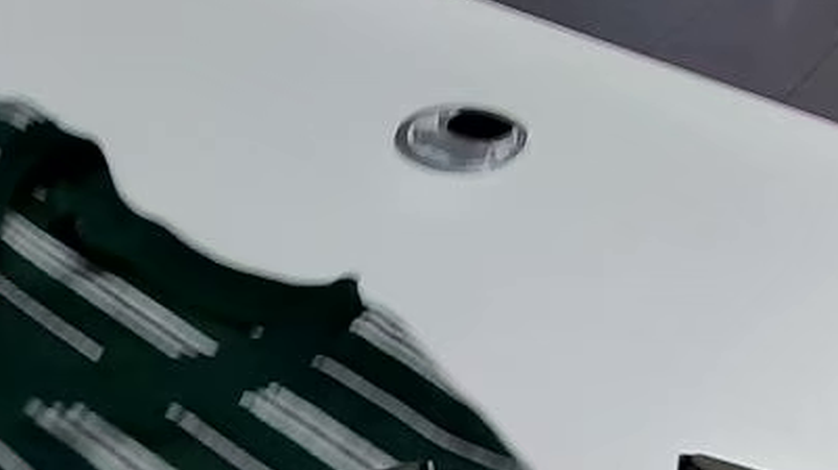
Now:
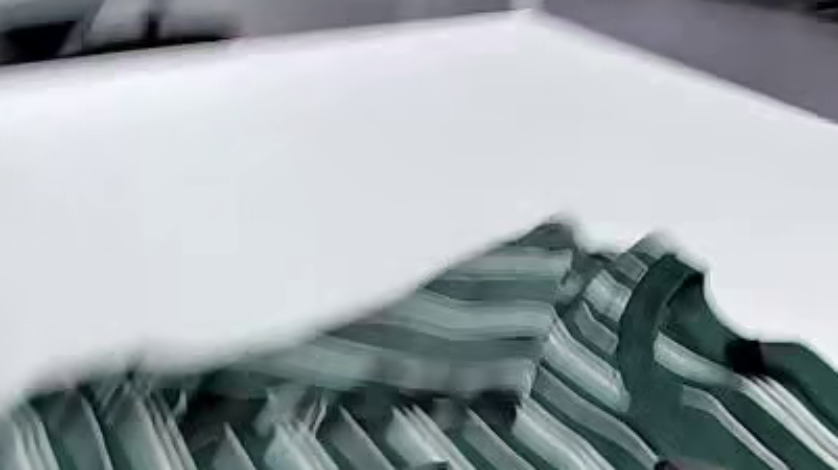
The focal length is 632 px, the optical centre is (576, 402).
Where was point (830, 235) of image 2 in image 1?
[268, 109]
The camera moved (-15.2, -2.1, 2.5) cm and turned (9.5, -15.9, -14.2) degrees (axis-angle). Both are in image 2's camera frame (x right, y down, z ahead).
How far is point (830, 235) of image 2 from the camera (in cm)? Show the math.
Same point in image 1: (268, 109)
Lens distortion: small
Without the rotation = (268, 109) rotated by (-9.5, 15.9, 14.2) degrees = (531, 207)
Parallax in x = 531 - 830 = -299 px
Pixels from centre = 531 - 576 = -45 px
Depth = (focal length × move right - pixels from centre × move ahead) / parallax = (632 × (-15.2) - (-45) × 2.5) / (-299) = (-9606.4 - (-112.5)) / (-299) = -9493.9 / (-299) = 31.8 cm
